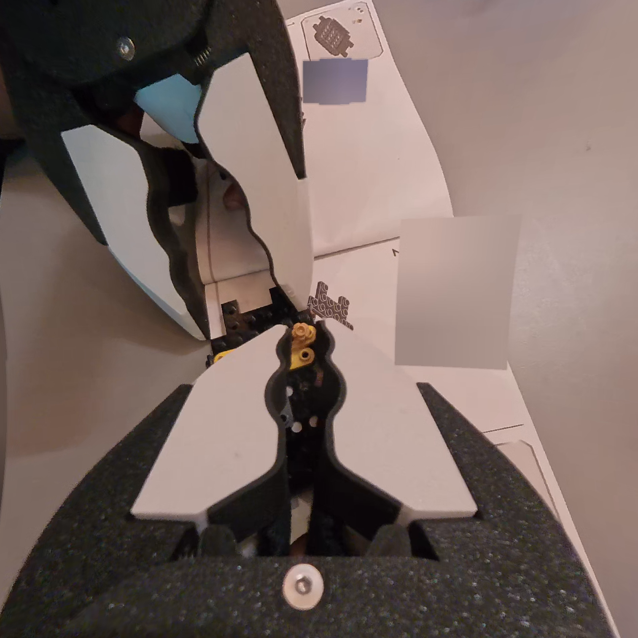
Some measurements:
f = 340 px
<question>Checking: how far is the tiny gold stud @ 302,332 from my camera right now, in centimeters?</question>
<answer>Estimated at 14.4 cm.</answer>
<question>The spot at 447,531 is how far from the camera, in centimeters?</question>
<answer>Looks like 5.8 cm.</answer>
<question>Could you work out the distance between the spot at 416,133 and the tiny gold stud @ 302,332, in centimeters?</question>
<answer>Just about 13.0 cm.</answer>
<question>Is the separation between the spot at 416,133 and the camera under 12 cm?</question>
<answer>No.</answer>
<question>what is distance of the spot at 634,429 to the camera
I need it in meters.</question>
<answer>About 0.130 m.</answer>
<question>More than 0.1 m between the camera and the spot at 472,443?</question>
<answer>No.</answer>
